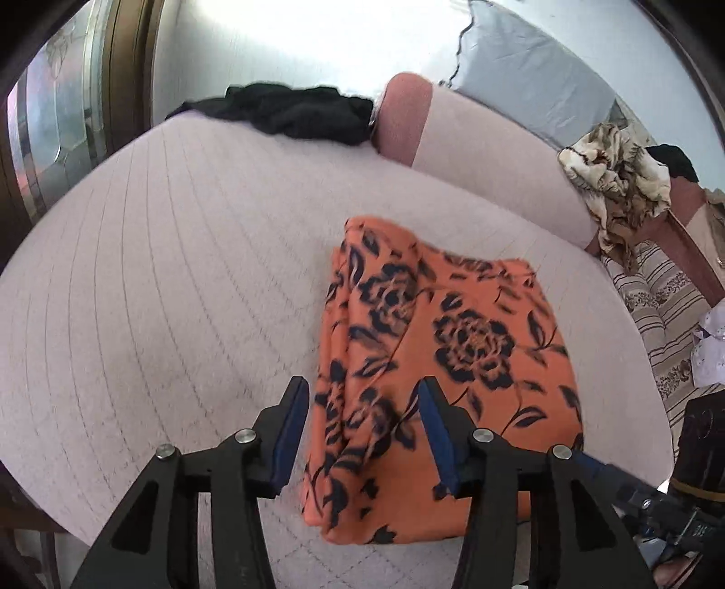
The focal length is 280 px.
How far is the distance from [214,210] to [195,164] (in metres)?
0.155

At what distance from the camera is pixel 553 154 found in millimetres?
472

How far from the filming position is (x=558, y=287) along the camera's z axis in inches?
16.64

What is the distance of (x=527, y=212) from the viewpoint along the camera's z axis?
1.800 ft

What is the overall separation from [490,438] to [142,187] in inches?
20.13

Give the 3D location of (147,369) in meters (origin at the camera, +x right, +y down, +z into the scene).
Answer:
(-0.187, 0.051, 0.182)

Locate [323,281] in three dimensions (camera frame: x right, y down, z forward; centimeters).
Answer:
(-4.2, -2.9, 28.7)

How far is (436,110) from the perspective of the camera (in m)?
0.437

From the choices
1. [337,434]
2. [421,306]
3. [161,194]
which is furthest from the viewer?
[161,194]

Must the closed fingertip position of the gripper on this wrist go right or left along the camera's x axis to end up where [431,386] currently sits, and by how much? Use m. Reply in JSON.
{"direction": "right", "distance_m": 0.027}

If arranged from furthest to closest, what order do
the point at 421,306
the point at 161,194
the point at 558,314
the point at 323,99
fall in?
1. the point at 323,99
2. the point at 558,314
3. the point at 161,194
4. the point at 421,306

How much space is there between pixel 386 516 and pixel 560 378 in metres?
0.199

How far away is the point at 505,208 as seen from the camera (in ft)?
1.789

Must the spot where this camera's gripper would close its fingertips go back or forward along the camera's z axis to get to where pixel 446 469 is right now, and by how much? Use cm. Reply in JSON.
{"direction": "back", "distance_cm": 5.8}

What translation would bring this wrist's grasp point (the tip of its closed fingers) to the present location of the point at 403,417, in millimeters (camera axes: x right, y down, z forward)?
(24, 29, 26)

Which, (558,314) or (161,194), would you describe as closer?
(161,194)

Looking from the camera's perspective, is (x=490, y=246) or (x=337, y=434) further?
(x=490, y=246)

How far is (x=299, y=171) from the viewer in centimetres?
41.2

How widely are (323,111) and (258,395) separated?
512 mm

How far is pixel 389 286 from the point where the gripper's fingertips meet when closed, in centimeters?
10.3

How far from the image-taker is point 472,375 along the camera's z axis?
195 millimetres

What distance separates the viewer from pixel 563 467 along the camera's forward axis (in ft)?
0.174

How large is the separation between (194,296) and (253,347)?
0.085 meters

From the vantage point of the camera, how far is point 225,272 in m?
0.262

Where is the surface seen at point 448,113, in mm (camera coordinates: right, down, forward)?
(171, -397, 439)

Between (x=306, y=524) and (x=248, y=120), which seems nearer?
(x=306, y=524)

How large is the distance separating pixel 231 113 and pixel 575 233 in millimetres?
897
